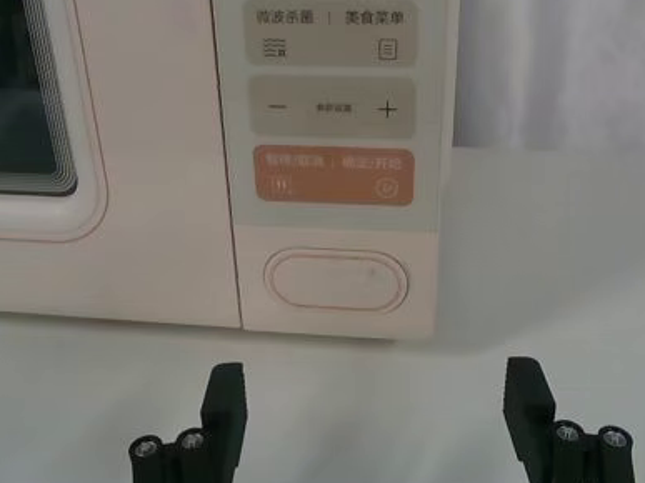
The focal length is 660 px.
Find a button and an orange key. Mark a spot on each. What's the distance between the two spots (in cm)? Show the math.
Button: pixel (334, 278), depth ≈ 26.0 cm
Orange key: pixel (334, 175), depth ≈ 24.1 cm
Difference across the image ≈ 4.1 cm
Depth difference = 26.0 − 24.1 = 1.9 cm
Total distance = √(difference across the image² + depth difference²) = √(4.1² + 1.9²) = 4.5 cm
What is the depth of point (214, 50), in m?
0.23
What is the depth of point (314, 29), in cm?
22.0
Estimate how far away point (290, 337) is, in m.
0.29
